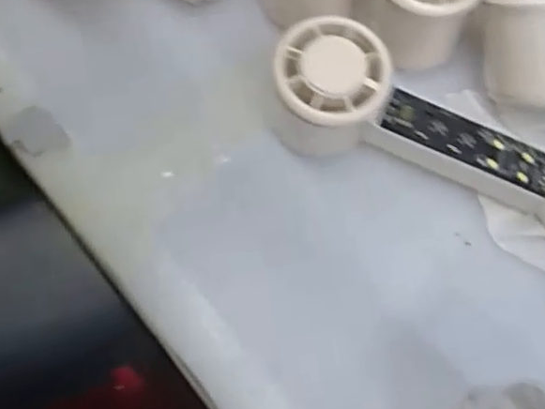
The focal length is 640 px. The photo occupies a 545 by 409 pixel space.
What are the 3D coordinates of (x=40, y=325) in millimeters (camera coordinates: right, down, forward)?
(-136, 69, 429)

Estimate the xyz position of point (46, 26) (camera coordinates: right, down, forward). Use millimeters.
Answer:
(-125, -101, 370)

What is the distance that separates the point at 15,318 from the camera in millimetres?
427

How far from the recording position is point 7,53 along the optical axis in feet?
1.212

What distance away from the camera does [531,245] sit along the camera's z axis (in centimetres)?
32.6

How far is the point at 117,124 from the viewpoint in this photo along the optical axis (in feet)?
1.193

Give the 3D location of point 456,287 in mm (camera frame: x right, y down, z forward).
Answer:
(94, 41, 327)

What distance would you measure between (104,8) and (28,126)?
76 millimetres

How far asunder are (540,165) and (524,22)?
72mm

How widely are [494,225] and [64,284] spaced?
26.6 cm

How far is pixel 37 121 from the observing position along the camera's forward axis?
36.1 cm

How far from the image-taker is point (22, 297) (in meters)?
0.430

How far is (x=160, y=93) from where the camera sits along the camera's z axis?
0.362m

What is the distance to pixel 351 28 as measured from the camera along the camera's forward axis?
11.98 inches

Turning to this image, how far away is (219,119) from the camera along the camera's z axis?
361mm
